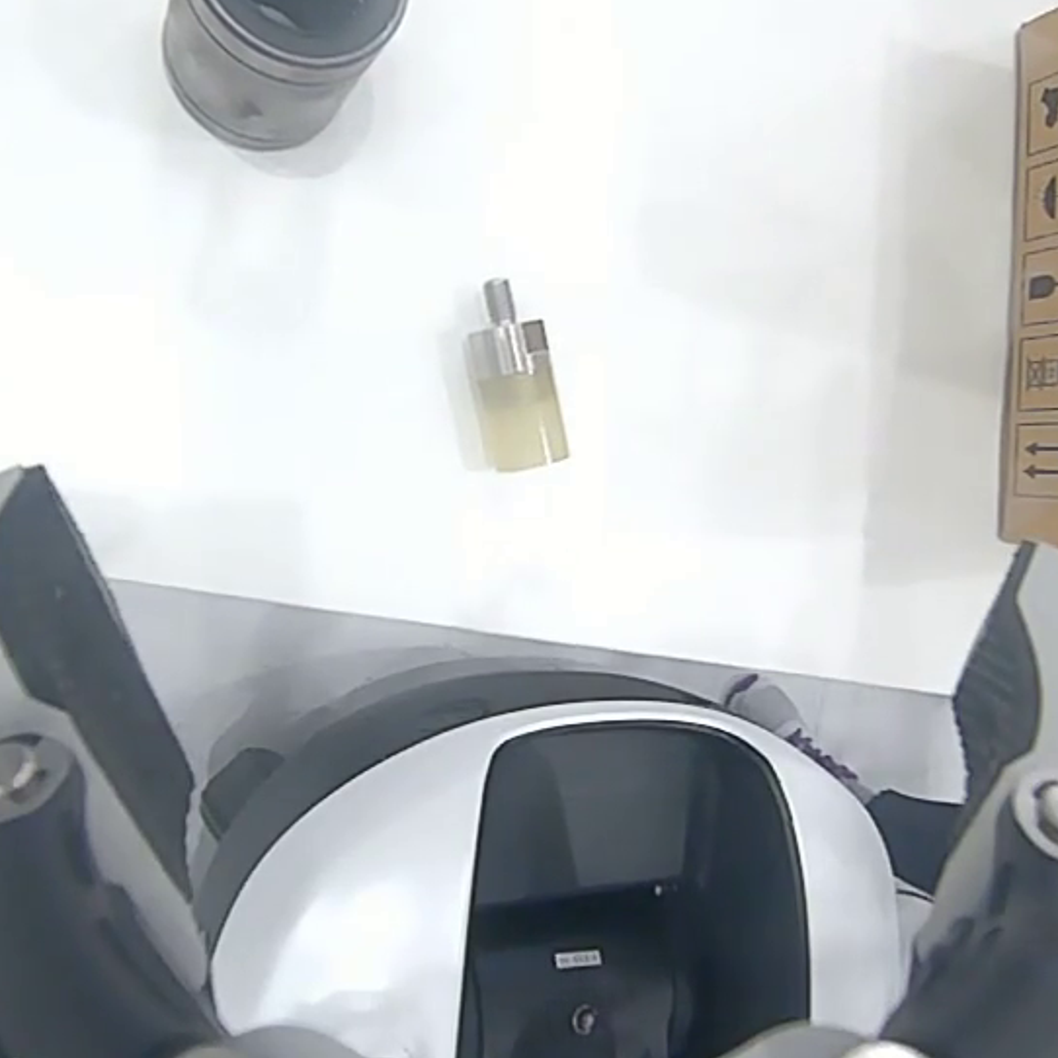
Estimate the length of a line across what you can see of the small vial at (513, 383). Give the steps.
Actual span ≈ 6.0 cm
Edge pixels: (493, 279), (529, 467)
Span in pixels = √((529 - 493)² + (467 - 279)²) = 191 px
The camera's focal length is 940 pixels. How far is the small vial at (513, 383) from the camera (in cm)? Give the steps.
Distance = focal length × actual span / span in pixels = 940 × 6.0 / 191 = 29.5 cm
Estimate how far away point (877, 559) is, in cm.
39.4
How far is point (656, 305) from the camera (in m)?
0.339
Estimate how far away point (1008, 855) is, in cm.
8.2
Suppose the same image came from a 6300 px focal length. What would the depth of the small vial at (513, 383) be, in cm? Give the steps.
Distance = focal length × actual span / span in pixels = 6300 × 6.0 / 191 = 197.9 cm
